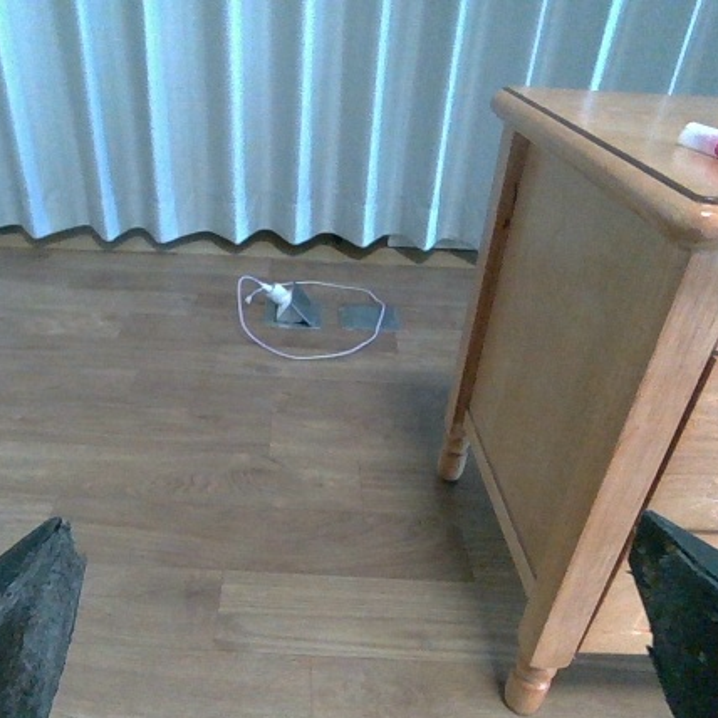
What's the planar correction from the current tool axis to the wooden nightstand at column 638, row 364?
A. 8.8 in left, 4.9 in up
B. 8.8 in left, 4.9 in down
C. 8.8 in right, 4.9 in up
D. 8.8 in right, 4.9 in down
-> D
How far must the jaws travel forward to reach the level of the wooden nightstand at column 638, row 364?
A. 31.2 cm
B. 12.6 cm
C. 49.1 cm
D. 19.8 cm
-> A
